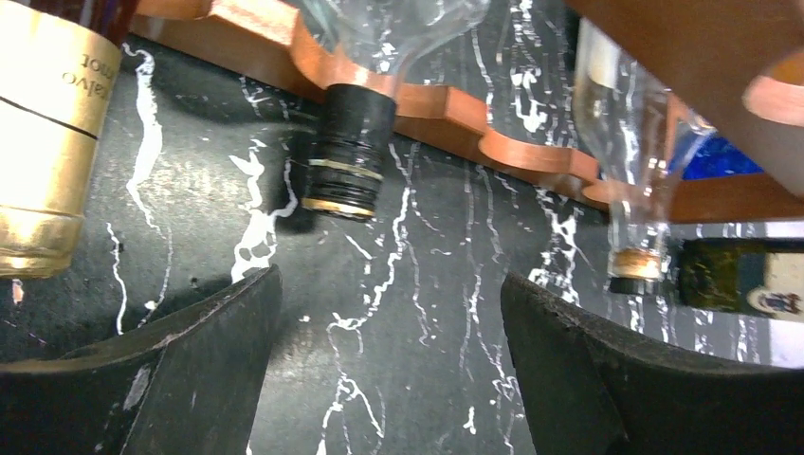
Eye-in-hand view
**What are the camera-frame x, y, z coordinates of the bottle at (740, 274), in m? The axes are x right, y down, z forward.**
(0.312, 0.039, 0.365)

